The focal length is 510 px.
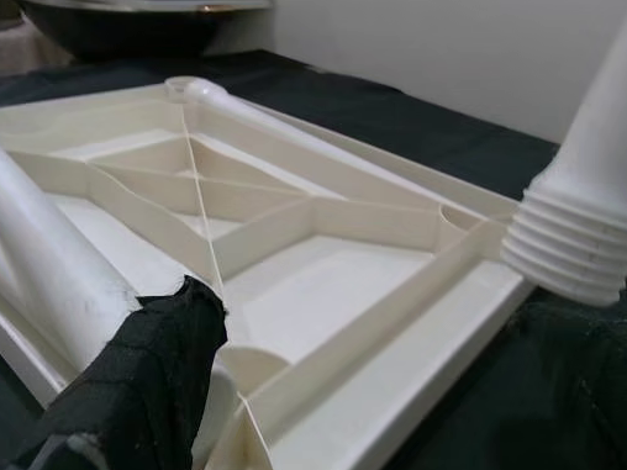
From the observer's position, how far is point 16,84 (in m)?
0.74

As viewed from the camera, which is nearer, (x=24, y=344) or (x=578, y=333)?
(x=578, y=333)

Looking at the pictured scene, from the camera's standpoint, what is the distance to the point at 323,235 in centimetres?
40.5

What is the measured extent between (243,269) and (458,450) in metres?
0.18

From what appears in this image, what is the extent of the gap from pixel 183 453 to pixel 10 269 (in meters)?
0.23

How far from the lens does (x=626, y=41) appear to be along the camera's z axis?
0.632 ft

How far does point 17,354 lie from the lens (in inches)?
10.15

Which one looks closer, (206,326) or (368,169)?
(206,326)

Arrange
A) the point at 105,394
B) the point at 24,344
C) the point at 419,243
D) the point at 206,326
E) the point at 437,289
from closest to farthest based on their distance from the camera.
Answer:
1. the point at 105,394
2. the point at 206,326
3. the point at 24,344
4. the point at 437,289
5. the point at 419,243

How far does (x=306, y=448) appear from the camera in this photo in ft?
0.69

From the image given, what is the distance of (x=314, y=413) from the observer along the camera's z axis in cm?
22.5

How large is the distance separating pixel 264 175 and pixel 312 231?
77 millimetres

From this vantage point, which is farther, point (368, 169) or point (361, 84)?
point (361, 84)

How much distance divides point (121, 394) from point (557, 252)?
189 millimetres

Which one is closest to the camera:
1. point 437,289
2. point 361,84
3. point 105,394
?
point 105,394

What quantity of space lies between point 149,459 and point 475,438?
8.58 inches

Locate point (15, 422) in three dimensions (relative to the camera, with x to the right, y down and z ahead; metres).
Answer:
(-0.140, 0.089, 0.245)

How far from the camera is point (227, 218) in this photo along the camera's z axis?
414mm

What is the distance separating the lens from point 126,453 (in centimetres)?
6.5

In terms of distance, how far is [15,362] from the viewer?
26.1cm

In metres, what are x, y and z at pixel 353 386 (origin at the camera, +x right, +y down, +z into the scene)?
(0.020, 0.074, 0.242)

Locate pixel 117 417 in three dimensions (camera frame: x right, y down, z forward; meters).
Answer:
(-0.024, 0.023, 0.063)
